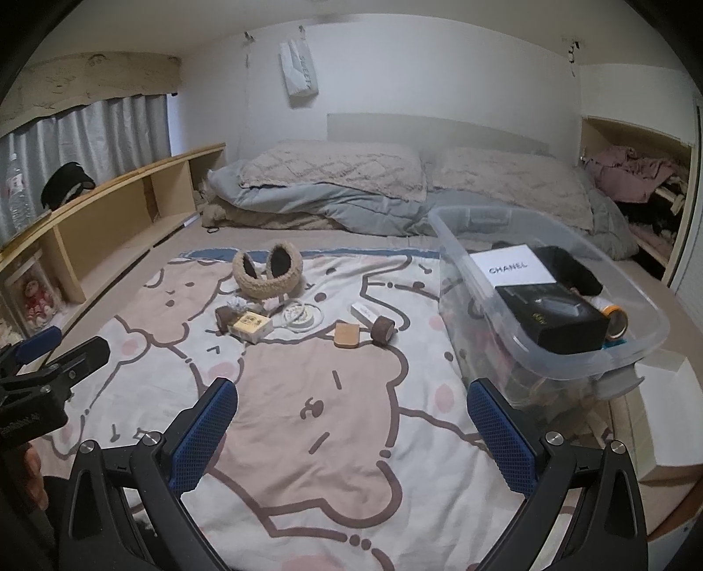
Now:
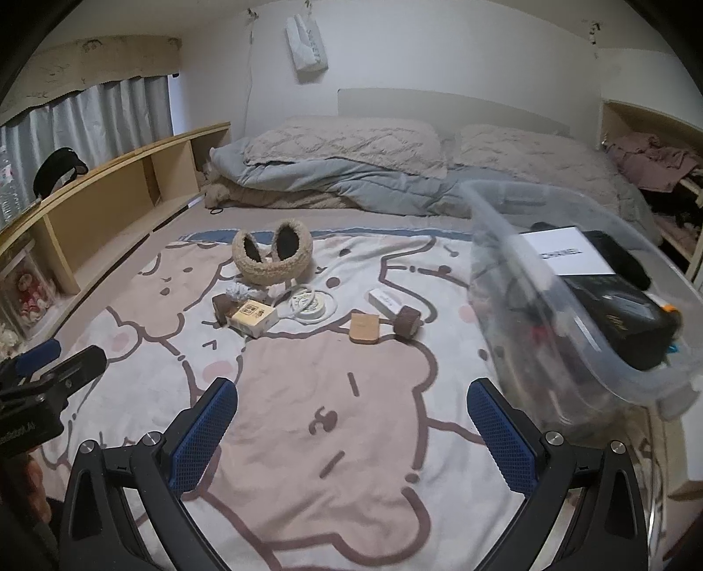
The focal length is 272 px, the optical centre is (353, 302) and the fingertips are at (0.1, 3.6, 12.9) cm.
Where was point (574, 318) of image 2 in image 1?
[502, 318]
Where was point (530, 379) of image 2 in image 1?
[483, 372]
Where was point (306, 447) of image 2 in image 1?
[298, 429]
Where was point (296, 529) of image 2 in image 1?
[290, 495]
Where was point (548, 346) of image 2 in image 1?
[491, 343]
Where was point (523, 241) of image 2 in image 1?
[471, 260]
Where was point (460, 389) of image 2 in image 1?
[426, 383]
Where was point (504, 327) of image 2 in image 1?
[465, 332]
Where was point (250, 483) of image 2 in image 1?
[251, 459]
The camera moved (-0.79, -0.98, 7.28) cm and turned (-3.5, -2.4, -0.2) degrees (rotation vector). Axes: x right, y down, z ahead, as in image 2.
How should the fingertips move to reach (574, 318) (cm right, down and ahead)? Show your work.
Match in image 1: (502, 318)
Lens distortion: too large to triangulate
Depth by eye ~ 13.6 cm
Right of the camera ~ 14.7 cm
Down from the camera ~ 1.0 cm
From the fingertips = (right, down, depth) - fingertips = (14.7, 1.0, 13.6) - (0.1, 3.6, 12.9) = (14.6, -2.6, 0.7) cm
Is that point where the fingertips would close? no
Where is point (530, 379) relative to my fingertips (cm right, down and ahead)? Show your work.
Match in image 1: (483, 372)
Lens distortion: too large to triangulate
Depth by eye ~ 22.3 cm
Right of the camera ~ 17.8 cm
Down from the camera ~ 7.7 cm
From the fingertips = (right, down, depth) - fingertips = (17.8, 7.7, 22.3) - (0.1, 3.6, 12.9) = (17.7, 4.1, 9.4) cm
Is that point where the fingertips would close? no
